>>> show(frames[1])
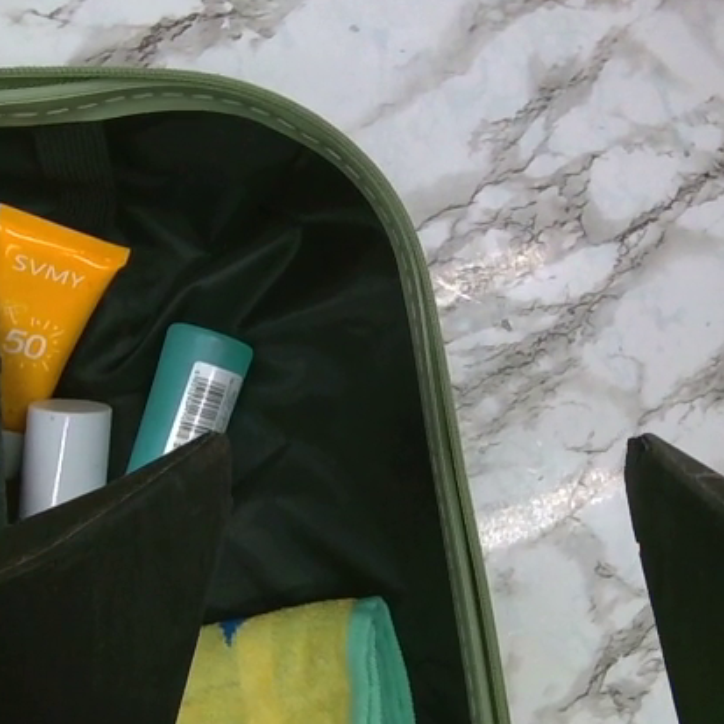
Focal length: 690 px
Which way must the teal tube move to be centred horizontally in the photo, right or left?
right
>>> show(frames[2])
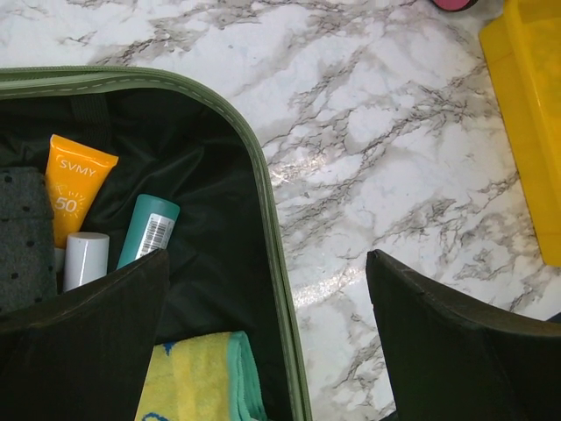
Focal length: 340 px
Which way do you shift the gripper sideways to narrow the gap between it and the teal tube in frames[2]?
left
